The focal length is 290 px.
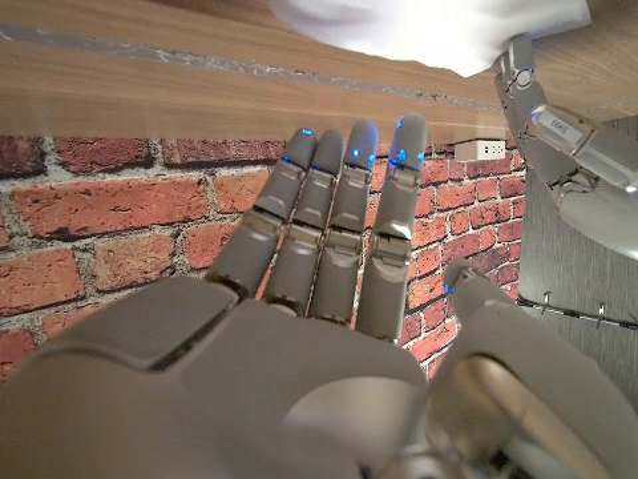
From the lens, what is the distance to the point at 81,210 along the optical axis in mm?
404

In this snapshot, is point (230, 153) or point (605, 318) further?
point (605, 318)

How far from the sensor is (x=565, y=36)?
0.617 ft

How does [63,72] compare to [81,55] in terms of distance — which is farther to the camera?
[63,72]

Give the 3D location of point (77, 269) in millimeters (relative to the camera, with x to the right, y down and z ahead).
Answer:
(-281, 34, 405)

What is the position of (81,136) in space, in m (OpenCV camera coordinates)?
(-0.263, -0.107, 0.391)

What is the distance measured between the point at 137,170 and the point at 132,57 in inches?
10.01

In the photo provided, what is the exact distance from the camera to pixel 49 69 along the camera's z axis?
0.710 feet

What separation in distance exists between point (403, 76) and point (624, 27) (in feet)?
0.510

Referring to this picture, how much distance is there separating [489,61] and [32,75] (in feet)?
1.033

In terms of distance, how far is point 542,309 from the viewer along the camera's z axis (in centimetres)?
173.8

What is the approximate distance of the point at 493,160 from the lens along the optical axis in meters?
0.841

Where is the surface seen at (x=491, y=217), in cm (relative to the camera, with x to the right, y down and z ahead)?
(53.8, -6.3, 84.5)

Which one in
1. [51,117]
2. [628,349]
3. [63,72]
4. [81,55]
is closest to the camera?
[81,55]

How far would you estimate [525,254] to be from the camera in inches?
69.84

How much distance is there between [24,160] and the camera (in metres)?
0.382

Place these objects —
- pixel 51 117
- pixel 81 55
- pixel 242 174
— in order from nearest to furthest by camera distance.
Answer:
pixel 81 55 < pixel 51 117 < pixel 242 174

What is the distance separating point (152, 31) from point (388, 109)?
10.14 inches

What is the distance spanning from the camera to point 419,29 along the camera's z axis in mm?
173

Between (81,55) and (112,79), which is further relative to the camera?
(112,79)

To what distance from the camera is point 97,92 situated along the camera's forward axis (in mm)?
259

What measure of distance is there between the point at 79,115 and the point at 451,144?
2.369ft

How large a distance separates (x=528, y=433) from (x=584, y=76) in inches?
14.91
